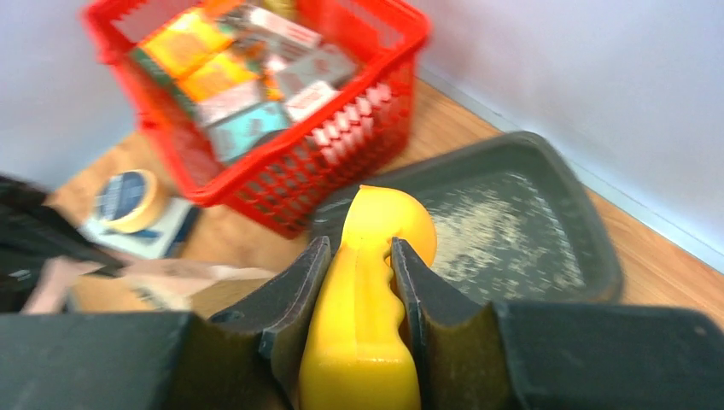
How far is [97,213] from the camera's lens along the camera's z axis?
0.588m

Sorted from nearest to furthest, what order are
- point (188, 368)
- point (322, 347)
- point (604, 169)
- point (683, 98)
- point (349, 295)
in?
point (188, 368)
point (322, 347)
point (349, 295)
point (683, 98)
point (604, 169)

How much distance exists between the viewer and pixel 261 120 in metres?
0.559

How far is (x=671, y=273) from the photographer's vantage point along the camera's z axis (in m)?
0.458

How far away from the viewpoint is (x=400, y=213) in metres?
0.177

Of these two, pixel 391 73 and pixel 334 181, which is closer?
pixel 391 73

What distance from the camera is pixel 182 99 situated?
61.0 cm

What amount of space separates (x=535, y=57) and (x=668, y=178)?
224 millimetres

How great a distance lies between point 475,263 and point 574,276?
0.125 metres

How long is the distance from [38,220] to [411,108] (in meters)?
0.416

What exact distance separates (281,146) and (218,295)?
0.151 m

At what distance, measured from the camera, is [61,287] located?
0.258 metres

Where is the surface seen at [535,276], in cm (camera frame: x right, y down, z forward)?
(23.7, 9.8, 48.7)

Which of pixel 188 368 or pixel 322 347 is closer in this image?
pixel 188 368

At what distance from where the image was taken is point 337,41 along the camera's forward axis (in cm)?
58.9

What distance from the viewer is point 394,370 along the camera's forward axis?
7.3 centimetres

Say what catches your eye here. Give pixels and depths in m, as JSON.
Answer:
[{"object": "scoop", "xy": [366, 282], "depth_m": 0.109}]

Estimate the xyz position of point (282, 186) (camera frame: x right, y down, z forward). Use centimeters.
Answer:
(-9.2, -2.0, 44.6)
